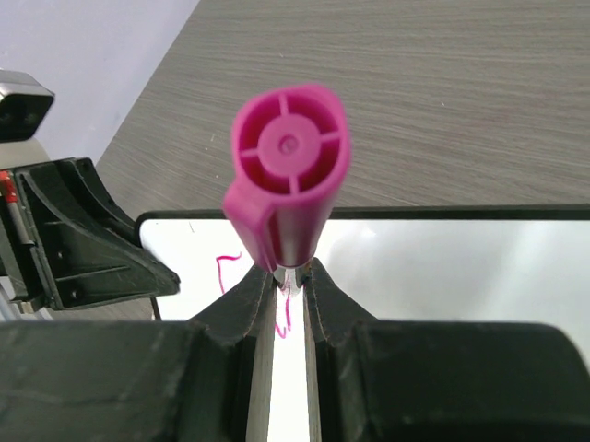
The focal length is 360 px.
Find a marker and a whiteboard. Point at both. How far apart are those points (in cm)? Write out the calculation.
Marker: at (288, 176), depth ≈ 6.1 cm
Whiteboard: at (442, 267), depth ≈ 16.3 cm
Offset in the image plane ≈ 7.4 cm
Depth offset = 16.3 - 6.1 = 10.2 cm
Total distance = √(offset in the image plane² + depth offset²) = √(7.4² + 10.2²) = 12.6 cm
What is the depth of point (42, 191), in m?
0.230
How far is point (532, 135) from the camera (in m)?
0.293
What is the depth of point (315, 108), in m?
0.060
